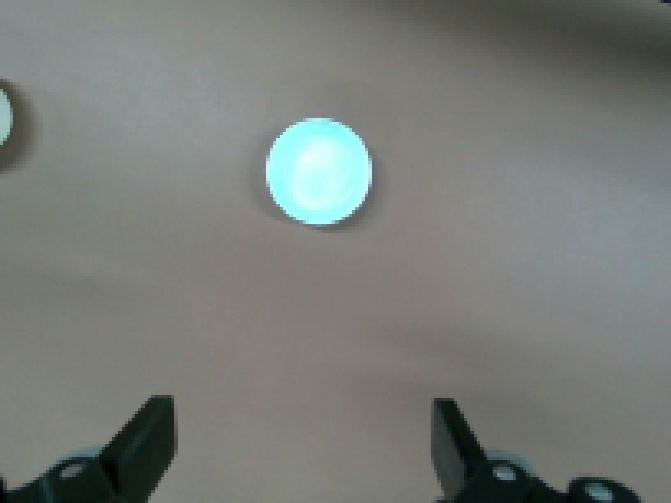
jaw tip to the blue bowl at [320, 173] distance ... 39.9 centimeters
